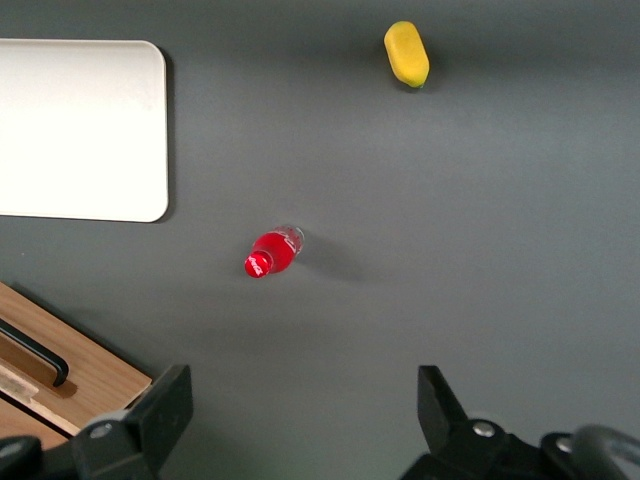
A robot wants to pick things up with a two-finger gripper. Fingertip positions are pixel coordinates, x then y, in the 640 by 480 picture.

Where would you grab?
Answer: [[383, 69], [426, 47]]

